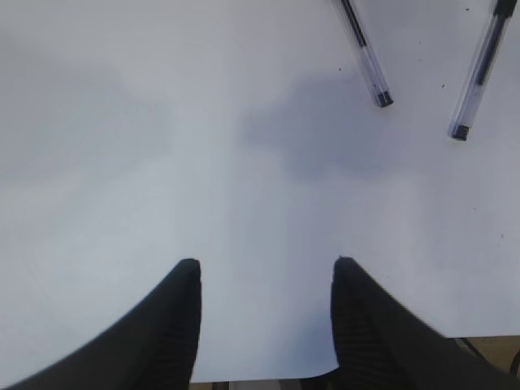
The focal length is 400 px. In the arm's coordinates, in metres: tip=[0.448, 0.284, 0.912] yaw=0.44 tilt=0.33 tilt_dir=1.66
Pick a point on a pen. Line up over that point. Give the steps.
Pen: pixel (499, 20)
Where the gripper would land: (240, 217)
Offset right in the image ≈ 0.167 m
Offset up in the image ≈ 0.128 m
Image right, in the arm's axes = (cos(yaw), sin(yaw)) = (cos(0.44), sin(0.44)) = (0.905, 0.426)
Image up, in the arm's axes = (-sin(yaw), cos(yaw)) = (-0.426, 0.905)
Move = offset right · image right + offset up · image up = 0.167 · (0.905, 0.426) + 0.128 · (-0.426, 0.905) = (0.097, 0.187) m
Goal = tip + move = (0.448, 0.284) + (0.097, 0.187) = (0.545, 0.471) m
Distance to move = √(0.097² + 0.187²) = 0.211 m
Already lined up (within 0.02 m)? 0.211 ≥ 0.02, so no
